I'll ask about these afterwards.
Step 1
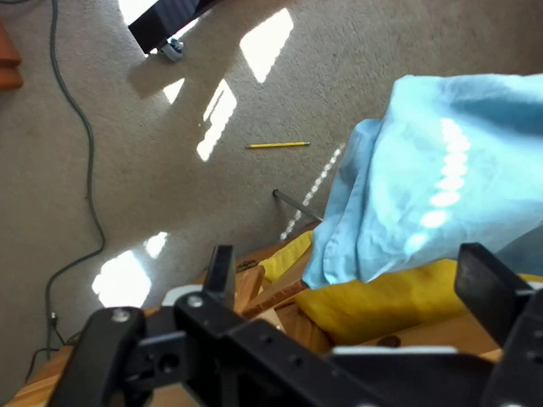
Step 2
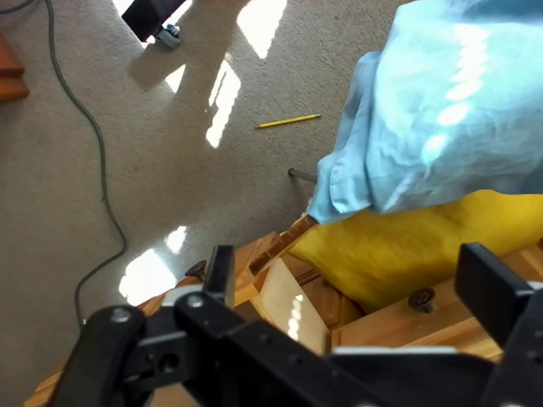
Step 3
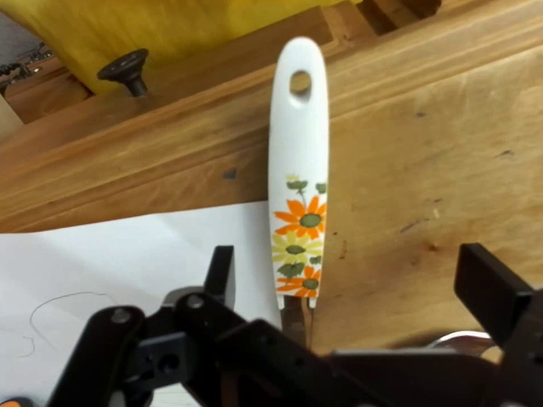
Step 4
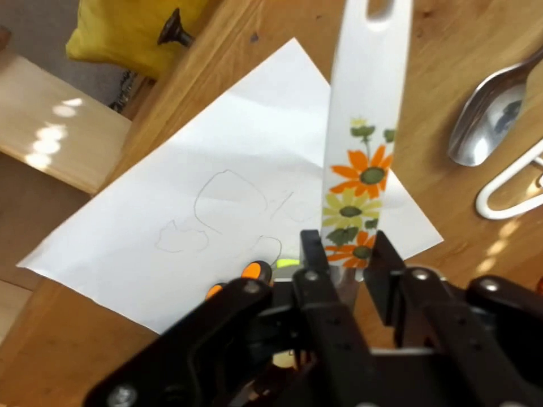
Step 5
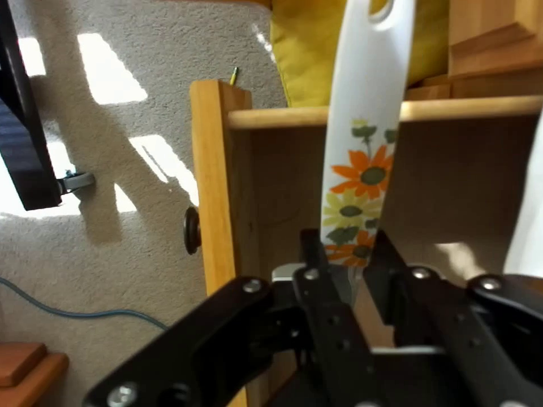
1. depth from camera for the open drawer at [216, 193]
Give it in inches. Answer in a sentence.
Measured from the camera, the open drawer at [216, 193] is 7.0 inches away.
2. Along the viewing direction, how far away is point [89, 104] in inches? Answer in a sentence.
Seen from the camera, point [89, 104] lies at a depth of 33.9 inches.
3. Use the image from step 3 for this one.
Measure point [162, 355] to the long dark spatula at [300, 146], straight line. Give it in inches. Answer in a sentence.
In the real scene, point [162, 355] and the long dark spatula at [300, 146] are separated by 3.0 inches, point to point.
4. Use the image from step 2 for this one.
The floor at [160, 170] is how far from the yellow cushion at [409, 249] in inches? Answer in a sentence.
The segment joining the yellow cushion at [409, 249] and the floor at [160, 170] has a length of 30.4 inches.
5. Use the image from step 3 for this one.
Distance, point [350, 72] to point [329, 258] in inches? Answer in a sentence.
The segment joining point [350, 72] and point [329, 258] has a length of 3.4 inches.
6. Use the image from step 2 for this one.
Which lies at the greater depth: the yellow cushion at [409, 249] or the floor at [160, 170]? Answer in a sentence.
Between the yellow cushion at [409, 249] and the floor at [160, 170], the object deeper in the scene is the floor.
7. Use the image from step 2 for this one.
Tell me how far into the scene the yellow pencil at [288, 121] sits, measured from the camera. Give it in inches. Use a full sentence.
The distance between the camera and the yellow pencil at [288, 121] comes out to 41.2 inches.
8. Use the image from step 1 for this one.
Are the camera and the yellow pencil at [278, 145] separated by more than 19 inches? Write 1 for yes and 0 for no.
1
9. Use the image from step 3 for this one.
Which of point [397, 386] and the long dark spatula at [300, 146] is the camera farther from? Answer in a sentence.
Of point [397, 386] and the long dark spatula at [300, 146], the camera is farther from the long dark spatula at [300, 146].
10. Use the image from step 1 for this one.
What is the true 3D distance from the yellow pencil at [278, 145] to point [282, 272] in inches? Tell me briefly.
Straight-line distance, the yellow pencil at [278, 145] to point [282, 272]: 13.7 inches.
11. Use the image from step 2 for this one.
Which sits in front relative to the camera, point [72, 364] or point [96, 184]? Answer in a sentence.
Comparing point [72, 364] with point [96, 184], the nearer to the camera is point [72, 364].
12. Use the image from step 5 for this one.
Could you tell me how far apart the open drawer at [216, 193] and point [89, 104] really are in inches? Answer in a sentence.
The 3D distance between the open drawer at [216, 193] and point [89, 104] comes to 31.2 inches.
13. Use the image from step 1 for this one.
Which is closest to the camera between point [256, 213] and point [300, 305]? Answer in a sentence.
From the camera's viewpoint, the closer of point [256, 213] and point [300, 305] is point [300, 305].
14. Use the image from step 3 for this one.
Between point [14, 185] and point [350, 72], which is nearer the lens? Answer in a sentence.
Weighing point [350, 72] against point [14, 185] for camera distance, the nearer is point [350, 72].
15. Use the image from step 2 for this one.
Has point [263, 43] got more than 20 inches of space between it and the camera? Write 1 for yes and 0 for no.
1
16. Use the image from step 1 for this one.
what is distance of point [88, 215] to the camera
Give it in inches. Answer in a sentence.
Seen from the camera, point [88, 215] lies at a depth of 48.2 inches.
